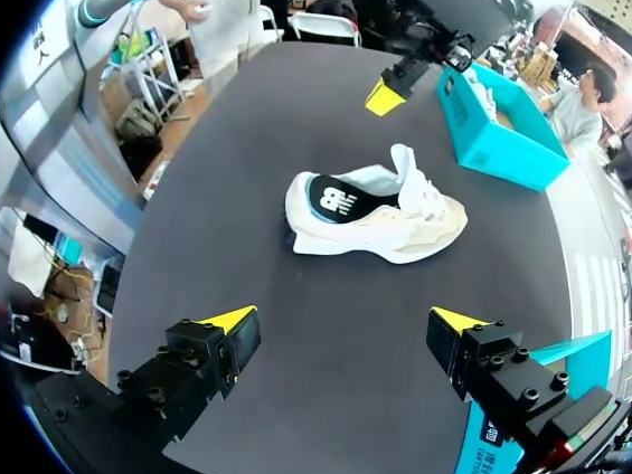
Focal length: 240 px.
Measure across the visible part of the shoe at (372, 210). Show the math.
Actual size ≈ 14.2 cm
Endpoints: (360, 169), (388, 261)
Size in the image = √((388 - 360)² + (261 - 169)²) = 96 px
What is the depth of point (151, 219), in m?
0.34
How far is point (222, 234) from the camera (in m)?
0.35
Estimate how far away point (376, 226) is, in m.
0.29
